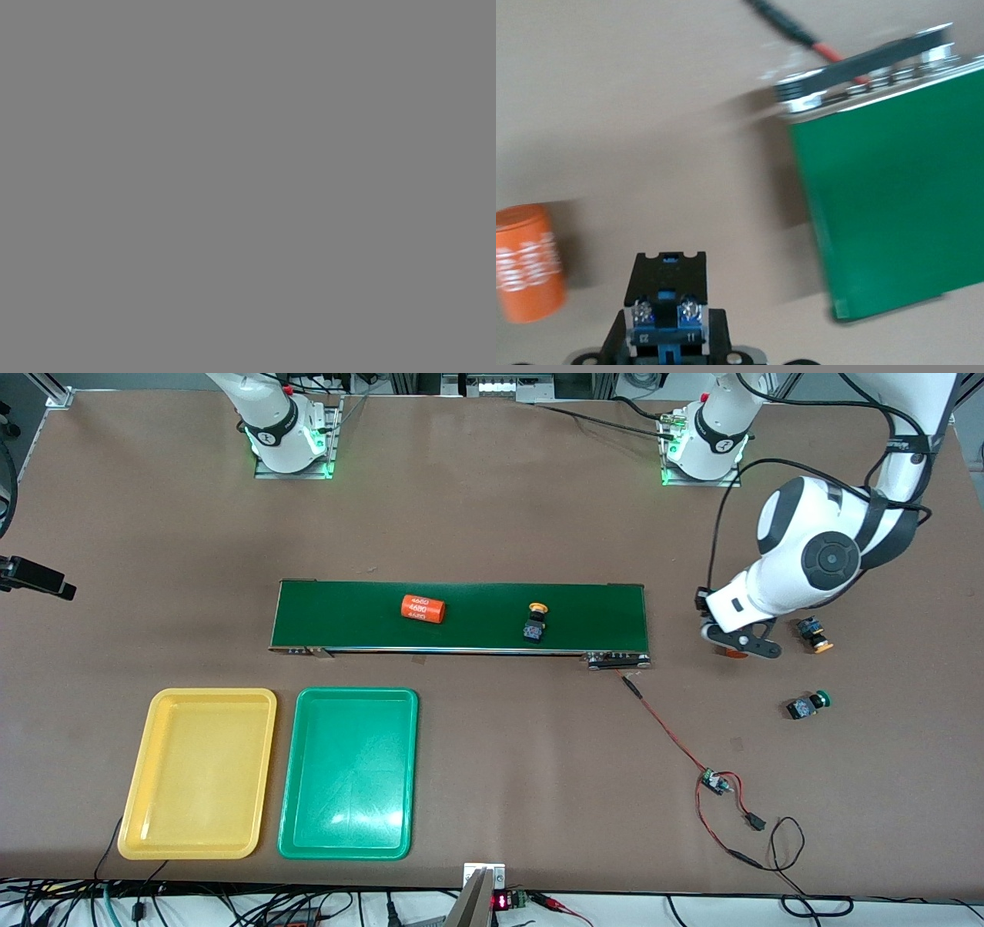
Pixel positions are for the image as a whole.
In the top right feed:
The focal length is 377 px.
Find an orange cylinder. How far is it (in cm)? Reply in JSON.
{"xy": [524, 262], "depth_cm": 26.9}
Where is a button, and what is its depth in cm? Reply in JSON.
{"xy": [666, 318], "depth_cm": 13.2}
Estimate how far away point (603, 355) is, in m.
0.121
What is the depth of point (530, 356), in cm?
34.2
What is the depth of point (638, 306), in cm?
13.5
